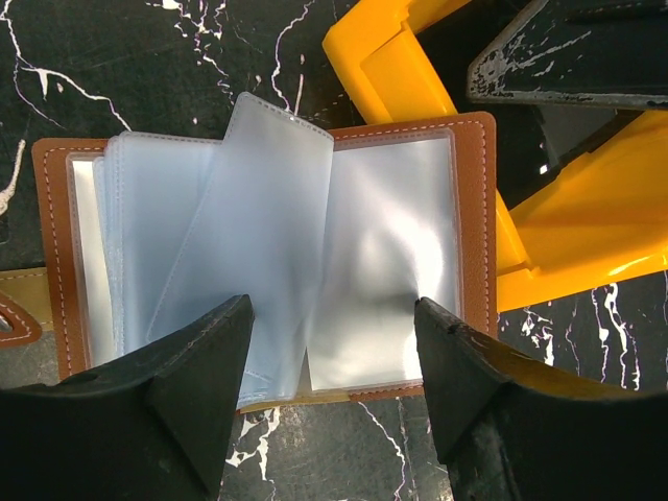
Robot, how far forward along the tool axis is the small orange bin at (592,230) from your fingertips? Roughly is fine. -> Around 2cm.
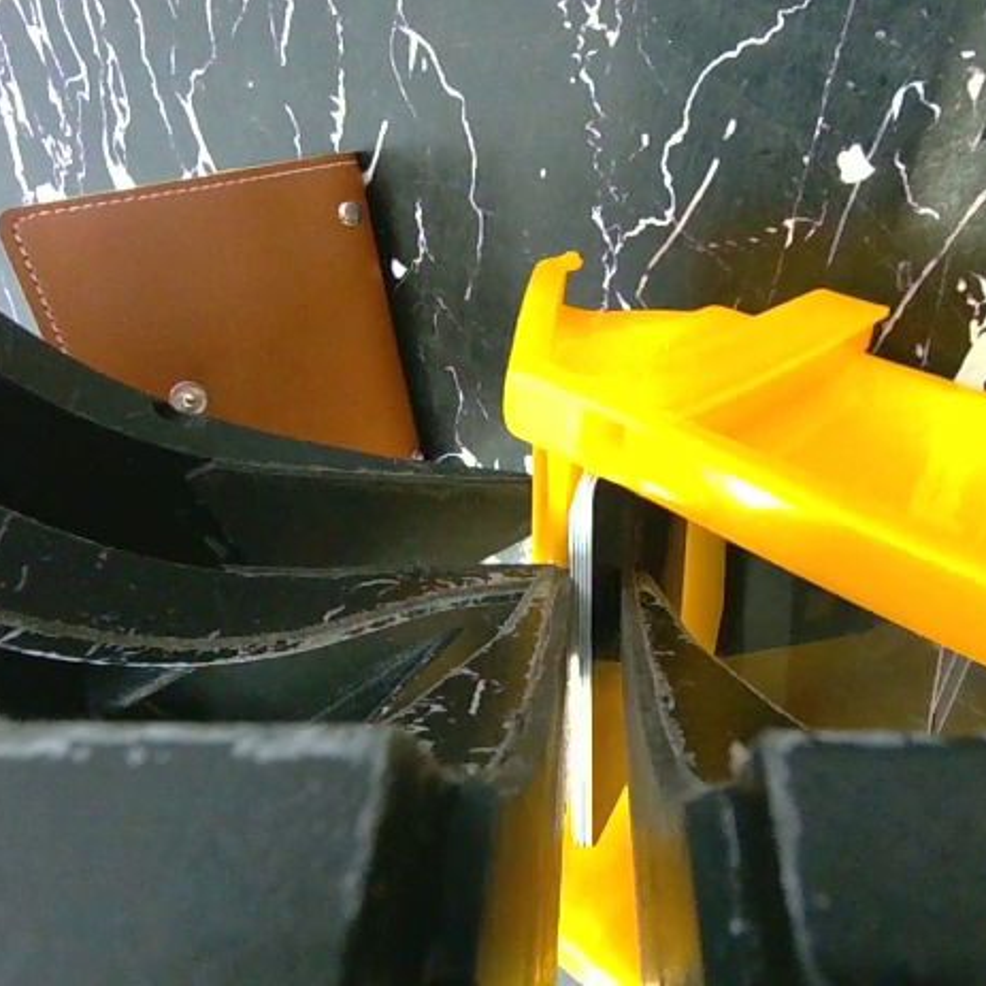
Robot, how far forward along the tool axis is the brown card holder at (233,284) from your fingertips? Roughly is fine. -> Around 10cm.
